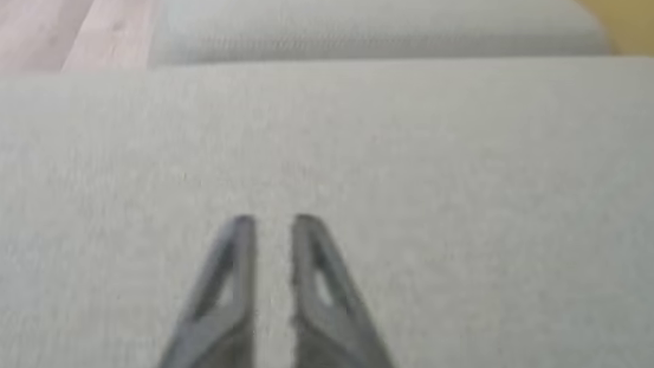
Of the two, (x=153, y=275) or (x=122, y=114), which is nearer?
(x=153, y=275)

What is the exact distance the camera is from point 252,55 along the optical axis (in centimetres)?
62.6

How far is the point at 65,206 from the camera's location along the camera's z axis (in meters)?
0.29

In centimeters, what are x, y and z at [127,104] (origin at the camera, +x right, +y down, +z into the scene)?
(-14.2, -5.7, 39.8)

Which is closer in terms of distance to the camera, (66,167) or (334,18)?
(66,167)

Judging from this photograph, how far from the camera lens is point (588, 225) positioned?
30.6cm

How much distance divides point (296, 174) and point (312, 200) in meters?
0.03

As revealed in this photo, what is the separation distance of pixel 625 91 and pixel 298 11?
0.35 metres

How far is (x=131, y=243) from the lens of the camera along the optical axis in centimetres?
27.4

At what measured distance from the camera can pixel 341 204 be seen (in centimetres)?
30.7

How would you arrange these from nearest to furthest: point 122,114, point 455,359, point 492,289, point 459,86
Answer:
point 455,359 < point 492,289 < point 122,114 < point 459,86

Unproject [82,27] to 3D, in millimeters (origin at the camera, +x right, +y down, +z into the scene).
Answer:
(-666, -427, 1509)

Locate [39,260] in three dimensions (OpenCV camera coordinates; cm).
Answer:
(-13.6, 3.7, 26.2)

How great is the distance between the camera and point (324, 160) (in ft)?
1.12

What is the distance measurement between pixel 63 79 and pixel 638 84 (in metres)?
0.45

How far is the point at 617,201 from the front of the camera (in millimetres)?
324

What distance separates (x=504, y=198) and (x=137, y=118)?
0.23 metres

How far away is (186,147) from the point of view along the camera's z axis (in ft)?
1.14

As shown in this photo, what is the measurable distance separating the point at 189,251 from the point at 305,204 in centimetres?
6.7

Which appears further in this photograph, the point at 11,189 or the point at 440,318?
the point at 11,189

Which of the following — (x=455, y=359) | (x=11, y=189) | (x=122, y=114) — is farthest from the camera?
(x=122, y=114)

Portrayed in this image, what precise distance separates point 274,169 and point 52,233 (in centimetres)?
12.4

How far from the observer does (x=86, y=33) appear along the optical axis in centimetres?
148.3
